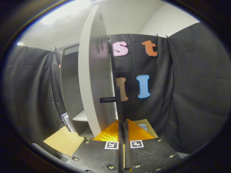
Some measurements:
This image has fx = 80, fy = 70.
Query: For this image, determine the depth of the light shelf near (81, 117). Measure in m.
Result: Maybe 0.549 meters.
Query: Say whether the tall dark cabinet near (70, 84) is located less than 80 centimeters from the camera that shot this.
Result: yes
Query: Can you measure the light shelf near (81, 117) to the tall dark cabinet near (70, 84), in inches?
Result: I get 12.5 inches.
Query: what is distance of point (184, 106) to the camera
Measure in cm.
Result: 66.6 centimeters, roughly.
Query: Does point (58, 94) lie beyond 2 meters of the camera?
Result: no
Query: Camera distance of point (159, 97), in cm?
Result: Estimated at 92.4 centimeters.
